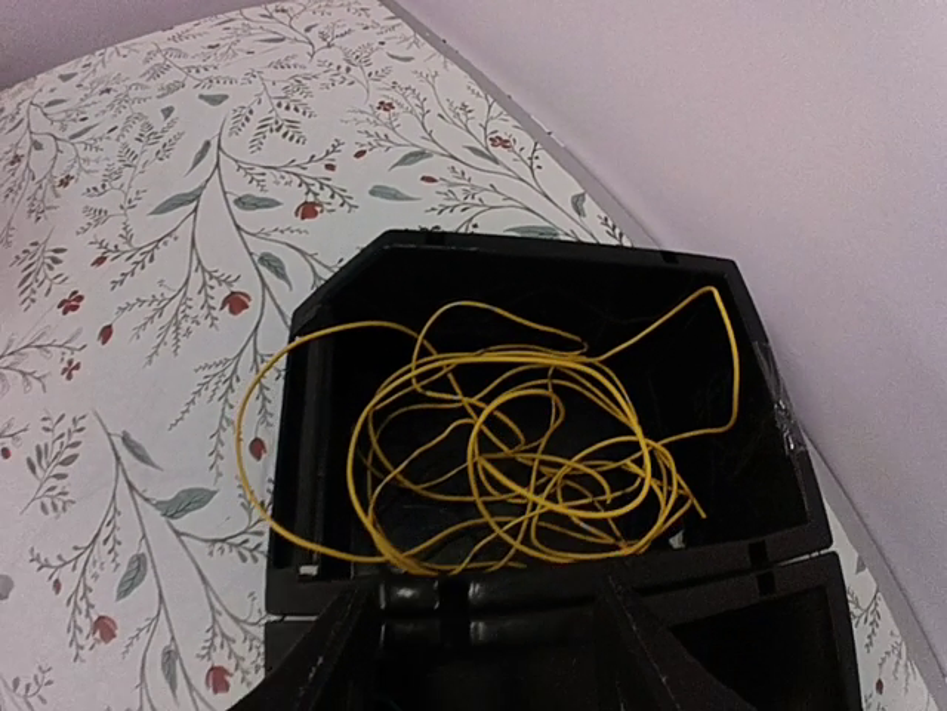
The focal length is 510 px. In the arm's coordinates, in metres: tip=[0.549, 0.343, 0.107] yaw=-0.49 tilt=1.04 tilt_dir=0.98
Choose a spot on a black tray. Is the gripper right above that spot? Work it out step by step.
Black tray: at (750, 477)
Where the gripper would land: (472, 615)
Offset right in the image ~ 0.107 m
Offset up in the image ~ 0.042 m
Image right, in the arm's axes = (cos(yaw), sin(yaw)) = (cos(-0.49), sin(-0.49)) = (0.882, -0.471)
Image up, in the arm's axes = (-sin(yaw), cos(yaw)) = (0.471, 0.882)
Move = offset right * image right + offset up * image up = 0.107 * (0.882, -0.471) + 0.042 * (0.471, 0.882) = (0.114, -0.013) m
Target = tip + move = (0.549, 0.343) + (0.114, -0.013) = (0.663, 0.330) m
Length of the move = sqrt(0.114**2 + (-0.013)**2) = 0.115 m
Lined up (within 0.02 m)? 0.115 >= 0.02, so no
